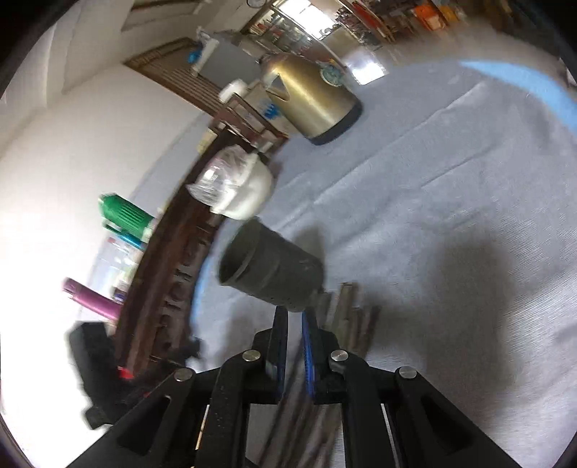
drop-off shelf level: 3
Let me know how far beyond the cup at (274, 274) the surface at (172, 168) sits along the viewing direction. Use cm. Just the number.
144.0

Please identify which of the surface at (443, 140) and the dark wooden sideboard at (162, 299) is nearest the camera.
surface at (443, 140)

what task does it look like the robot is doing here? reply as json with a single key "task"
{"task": "handling the long thin sticks next to the tipped-over cup"}

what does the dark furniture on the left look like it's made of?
it looks like it's made of dark wood.

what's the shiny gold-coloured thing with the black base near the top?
a metal kettle or jug

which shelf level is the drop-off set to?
level 3

